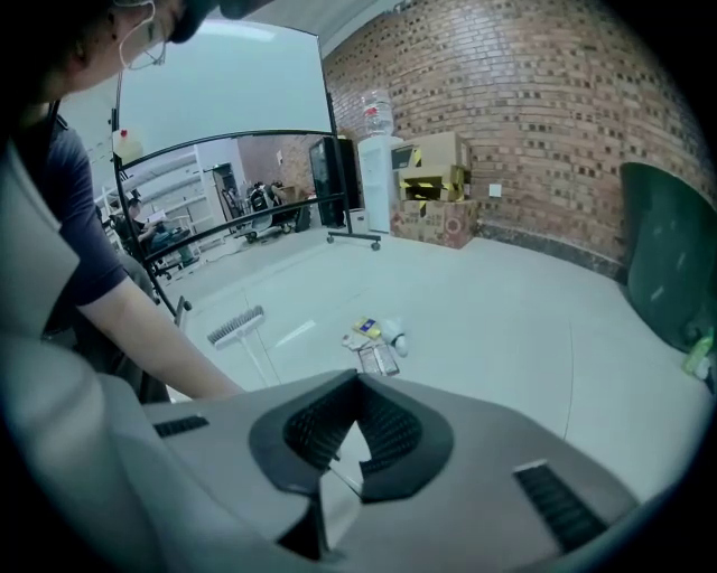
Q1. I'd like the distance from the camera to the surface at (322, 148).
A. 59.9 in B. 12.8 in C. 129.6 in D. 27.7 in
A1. A.

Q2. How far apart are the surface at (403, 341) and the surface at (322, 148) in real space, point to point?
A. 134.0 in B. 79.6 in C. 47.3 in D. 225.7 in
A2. B.

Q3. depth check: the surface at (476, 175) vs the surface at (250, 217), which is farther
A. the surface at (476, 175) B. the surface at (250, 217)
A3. A.

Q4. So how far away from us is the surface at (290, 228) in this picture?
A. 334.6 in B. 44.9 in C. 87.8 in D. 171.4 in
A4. C.

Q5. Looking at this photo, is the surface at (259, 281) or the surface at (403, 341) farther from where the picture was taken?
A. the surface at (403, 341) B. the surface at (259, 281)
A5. B.

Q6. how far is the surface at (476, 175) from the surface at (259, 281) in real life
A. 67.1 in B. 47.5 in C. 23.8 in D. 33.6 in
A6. A.

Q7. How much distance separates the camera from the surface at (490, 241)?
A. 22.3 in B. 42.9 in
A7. B.

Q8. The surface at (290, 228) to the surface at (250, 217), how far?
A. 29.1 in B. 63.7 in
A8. B.

